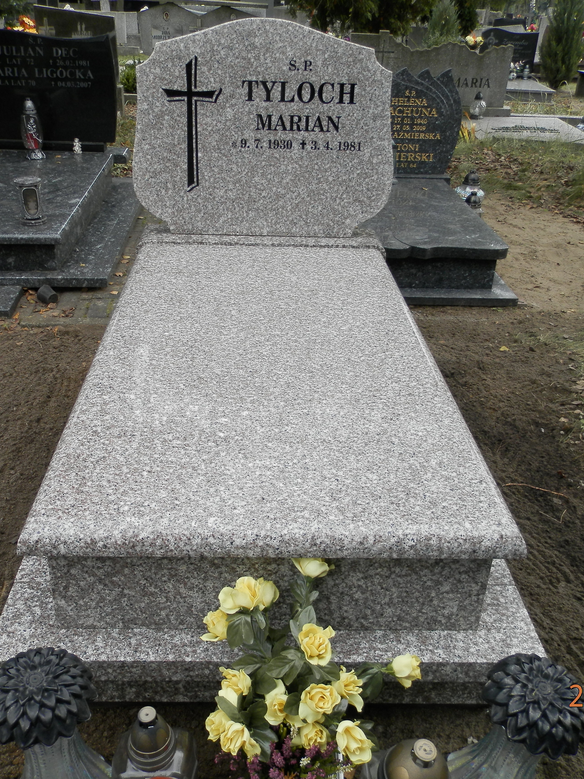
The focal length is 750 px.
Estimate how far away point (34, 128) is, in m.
4.055
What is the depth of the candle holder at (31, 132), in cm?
411.1
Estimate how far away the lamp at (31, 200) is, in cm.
345.8
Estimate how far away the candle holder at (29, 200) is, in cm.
345.8
